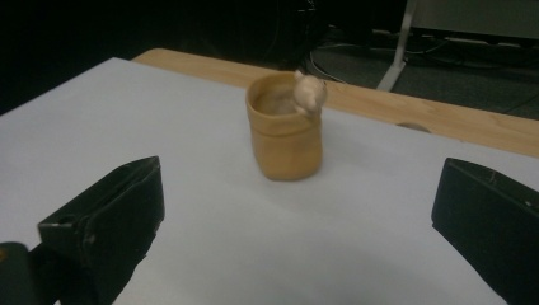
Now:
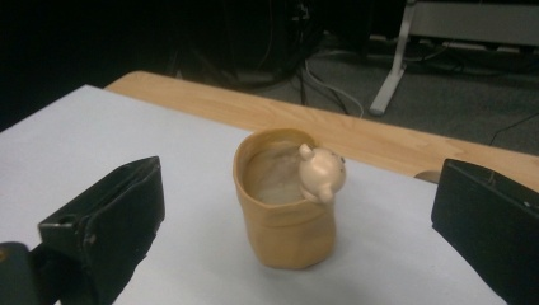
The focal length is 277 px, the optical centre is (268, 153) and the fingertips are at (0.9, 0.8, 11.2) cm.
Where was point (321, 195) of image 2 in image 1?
[308, 105]
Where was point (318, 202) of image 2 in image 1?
[307, 115]
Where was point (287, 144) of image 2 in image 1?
[287, 87]
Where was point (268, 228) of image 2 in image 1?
[270, 137]
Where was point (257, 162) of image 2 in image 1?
[263, 100]
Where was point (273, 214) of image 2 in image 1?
[274, 123]
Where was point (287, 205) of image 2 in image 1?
[284, 116]
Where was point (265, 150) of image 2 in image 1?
[269, 91]
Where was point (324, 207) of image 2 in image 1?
[312, 121]
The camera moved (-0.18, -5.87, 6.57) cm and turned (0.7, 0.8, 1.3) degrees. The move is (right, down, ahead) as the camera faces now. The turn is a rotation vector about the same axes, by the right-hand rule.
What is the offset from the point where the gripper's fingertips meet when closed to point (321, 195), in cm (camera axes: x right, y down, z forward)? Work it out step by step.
Same point in image 1: (308, 105)
Lens distortion: small
Corrected for the turn = (308, 105) rotated by (-0.7, -0.8, -1.3) degrees = (303, 108)
Disparity in y = 108 - 195 = -87 px
Pixels from centre = 108 - 153 = -45 px
Depth = (focal length * move down - pixels from centre * move ahead) / disparity = (277 * (-5.87) - (-45) * 6.57) / (-87) = (-1625.99 - (-295.65)) / (-87) = -1330.34 / (-87) = 15.3 cm
Right of the camera = (x - centre x) * depth / focal length = (321 - 268) * 15.3 / 277 = 2.9 cm
Down from the camera = (y - centre y) * depth / focal length = (195 - 153) * 15.3 / 277 = 2.3 cm
Offset = (right, down, depth) - fingertips = (2.9, 2.3, 15.3) - (0.9, 0.8, 11.2) = (2.0, 1.5, 4.1) cm
Between the fingers? no
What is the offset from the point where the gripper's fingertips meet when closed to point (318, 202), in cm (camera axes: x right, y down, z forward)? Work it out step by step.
Same point in image 1: (307, 115)
Lens distortion: small
Corrected for the turn = (307, 115) rotated by (-0.7, -0.8, -1.3) degrees = (302, 118)
Disparity in y = 118 - 202 = -84 px
Pixels from centre = 118 - 153 = -35 px
Depth = (focal length * move down - pixels from centre * move ahead) / disparity = (277 * (-5.87) - (-35) * 6.57) / (-84) = (-1625.99 - (-229.95)) / (-84) = -1396.04 / (-84) = 16.6 cm
Right of the camera = (x - centre x) * depth / focal length = (318 - 268) * 16.6 / 277 = 3.0 cm
Down from the camera = (y - centre y) * depth / focal length = (202 - 153) * 16.6 / 277 = 2.9 cm
Offset = (right, down, depth) - fingertips = (3.0, 2.9, 16.6) - (0.9, 0.8, 11.2) = (2.1, 2.1, 5.4) cm
Between the fingers? no
